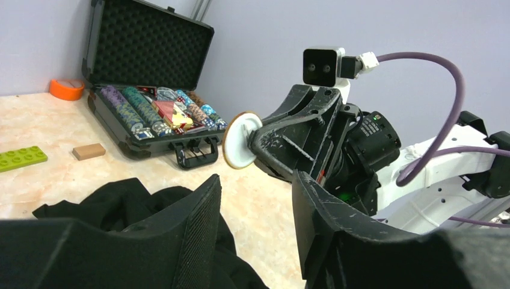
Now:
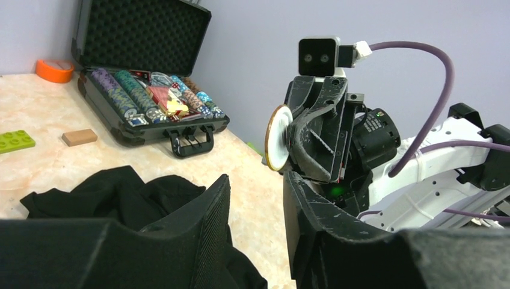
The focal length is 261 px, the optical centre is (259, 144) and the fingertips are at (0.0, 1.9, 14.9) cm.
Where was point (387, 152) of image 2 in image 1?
[389, 154]
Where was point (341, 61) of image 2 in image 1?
[343, 71]
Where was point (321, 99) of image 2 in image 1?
[307, 108]
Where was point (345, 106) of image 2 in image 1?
[336, 117]
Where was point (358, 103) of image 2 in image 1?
[351, 115]
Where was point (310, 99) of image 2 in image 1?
[299, 108]
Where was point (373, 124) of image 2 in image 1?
[370, 128]
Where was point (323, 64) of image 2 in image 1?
[325, 74]
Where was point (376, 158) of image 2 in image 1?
[378, 160]
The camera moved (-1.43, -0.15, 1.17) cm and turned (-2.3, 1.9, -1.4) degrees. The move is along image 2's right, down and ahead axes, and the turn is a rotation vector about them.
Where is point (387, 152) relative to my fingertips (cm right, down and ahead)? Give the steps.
In image 1: (389, 154)
Lens distortion: small
Corrected for the turn = (389, 154) rotated by (2.3, -1.9, 1.4) degrees = (378, 146)
Parallax in x = 378 − 387 = -9 px, too small to triangulate
Depth by eye ≈ 31.1 cm
Right of the camera ≈ 15.4 cm
Down from the camera ≈ 1.0 cm
Offset = (right, down, depth) − fingertips = (15.4, 1.0, 31.1) − (0.0, 1.9, 14.9) = (15.4, -0.9, 16.2) cm
If I closed now, would that point be between the fingertips? no
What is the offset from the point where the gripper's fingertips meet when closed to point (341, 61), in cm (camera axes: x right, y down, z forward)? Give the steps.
In image 1: (343, 71)
Lens distortion: small
Corrected for the turn = (343, 71) rotated by (2.3, -1.9, 1.4) degrees = (336, 62)
Parallax in x = 336 − 341 = -5 px, too small to triangulate
Depth by eye ≈ 28.3 cm
Right of the camera = (x − centre x) × depth ÷ focal length = (341 − 259) × 28.3 ÷ 261 = 8.9 cm
Down from the camera = (y − centre y) × depth ÷ focal length = (61 − 144) × 28.3 ÷ 261 = -9.0 cm
Offset = (right, down, depth) − fingertips = (8.9, -9.0, 28.3) − (0.0, 1.9, 14.9) = (8.9, -10.9, 13.4) cm
If I closed now, would that point be between the fingertips? no
